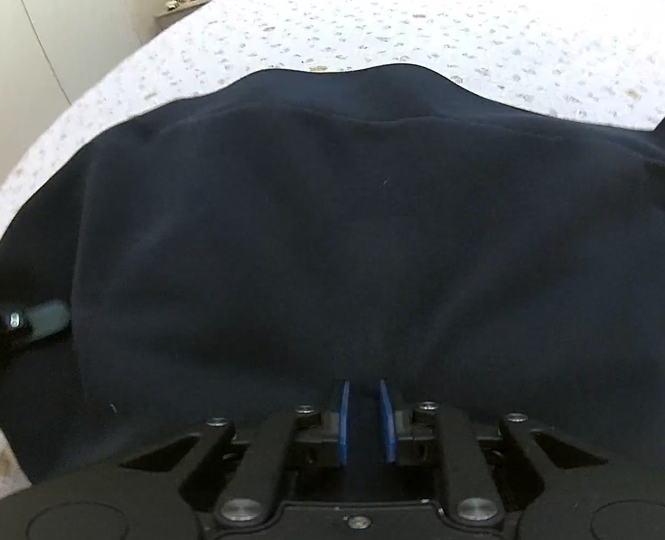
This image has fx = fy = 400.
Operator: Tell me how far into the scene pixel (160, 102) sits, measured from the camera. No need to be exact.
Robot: That's 0.44 meters.
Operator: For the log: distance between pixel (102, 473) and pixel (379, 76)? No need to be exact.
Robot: Around 0.25 meters.
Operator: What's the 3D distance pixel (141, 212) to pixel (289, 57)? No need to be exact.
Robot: roughly 0.36 meters
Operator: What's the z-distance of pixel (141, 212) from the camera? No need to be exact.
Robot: I'd say 0.19 meters.
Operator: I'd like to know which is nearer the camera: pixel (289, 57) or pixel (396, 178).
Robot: Closer: pixel (396, 178)
